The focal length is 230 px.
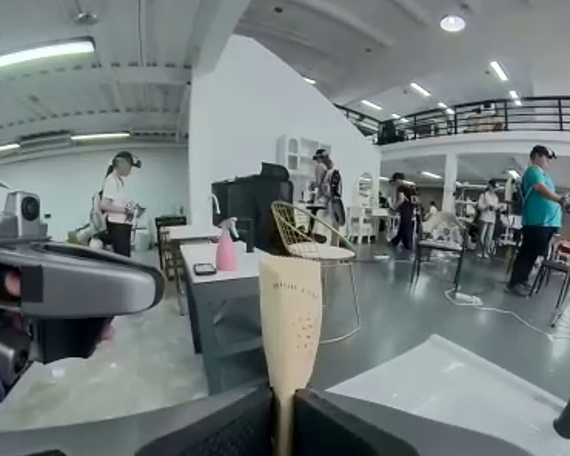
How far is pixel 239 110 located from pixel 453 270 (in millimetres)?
3780

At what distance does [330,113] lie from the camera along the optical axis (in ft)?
14.476

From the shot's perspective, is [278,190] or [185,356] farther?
[278,190]

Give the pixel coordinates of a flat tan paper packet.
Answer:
[293,315]

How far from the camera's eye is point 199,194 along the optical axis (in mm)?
2711

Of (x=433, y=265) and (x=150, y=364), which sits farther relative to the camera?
(x=433, y=265)

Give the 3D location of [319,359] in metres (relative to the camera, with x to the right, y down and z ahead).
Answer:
(0.176, 0.648, 1.033)

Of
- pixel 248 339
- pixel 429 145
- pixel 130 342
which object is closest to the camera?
pixel 248 339

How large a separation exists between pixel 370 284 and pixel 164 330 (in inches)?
76.90

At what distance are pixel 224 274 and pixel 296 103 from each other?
394.7 centimetres

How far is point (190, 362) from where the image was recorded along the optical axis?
51.71 inches

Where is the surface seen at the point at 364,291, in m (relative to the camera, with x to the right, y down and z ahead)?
(0.712, 0.554, 1.967)

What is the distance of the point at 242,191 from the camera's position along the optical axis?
2.533 metres

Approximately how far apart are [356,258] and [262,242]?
1.545 meters

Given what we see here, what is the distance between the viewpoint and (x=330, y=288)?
1.997m

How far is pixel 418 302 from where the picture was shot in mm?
1723

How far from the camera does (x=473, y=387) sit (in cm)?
25.9

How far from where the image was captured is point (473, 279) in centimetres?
234.3
